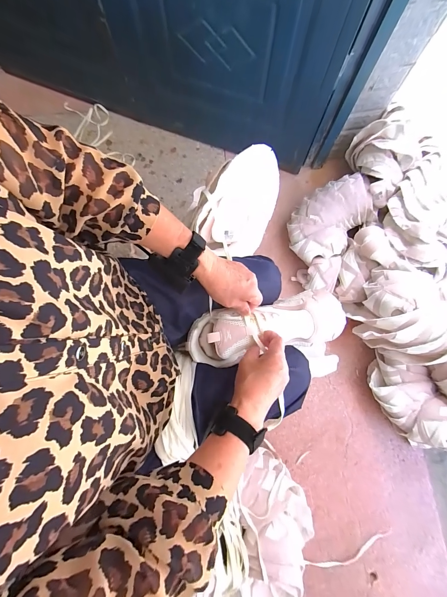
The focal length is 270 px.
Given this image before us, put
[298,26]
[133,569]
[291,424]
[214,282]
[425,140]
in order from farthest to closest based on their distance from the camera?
[425,140] > [291,424] > [298,26] > [214,282] > [133,569]

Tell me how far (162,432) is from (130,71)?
1034mm

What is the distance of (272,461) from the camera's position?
0.716 meters

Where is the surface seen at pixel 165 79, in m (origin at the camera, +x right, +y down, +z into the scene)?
(-0.179, -0.667, 0.810)

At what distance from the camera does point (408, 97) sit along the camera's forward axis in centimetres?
109.8

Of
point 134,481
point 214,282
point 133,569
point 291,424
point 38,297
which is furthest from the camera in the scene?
point 291,424

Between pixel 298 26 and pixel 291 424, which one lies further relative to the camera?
pixel 291 424

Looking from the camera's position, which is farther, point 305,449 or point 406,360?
point 305,449

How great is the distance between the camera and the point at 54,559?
0.665 feet

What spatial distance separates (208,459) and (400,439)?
818mm

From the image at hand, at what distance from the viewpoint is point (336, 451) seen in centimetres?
80.4

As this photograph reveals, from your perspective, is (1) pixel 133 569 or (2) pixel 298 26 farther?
(2) pixel 298 26

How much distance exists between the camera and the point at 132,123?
1.049 m

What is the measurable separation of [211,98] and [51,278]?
2.855 feet

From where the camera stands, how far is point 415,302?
2.128 ft

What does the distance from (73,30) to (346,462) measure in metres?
1.532

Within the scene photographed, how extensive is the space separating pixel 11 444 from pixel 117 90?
1.155 meters

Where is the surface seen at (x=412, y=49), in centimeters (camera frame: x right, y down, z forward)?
(47.4, -62.2, 66.3)

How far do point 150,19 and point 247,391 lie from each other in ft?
2.930

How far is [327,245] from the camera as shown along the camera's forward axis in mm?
811

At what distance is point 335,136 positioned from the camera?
0.860m

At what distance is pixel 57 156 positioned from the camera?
0.782 ft

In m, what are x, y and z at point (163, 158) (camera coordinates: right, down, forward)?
(-0.230, -0.534, 1.011)
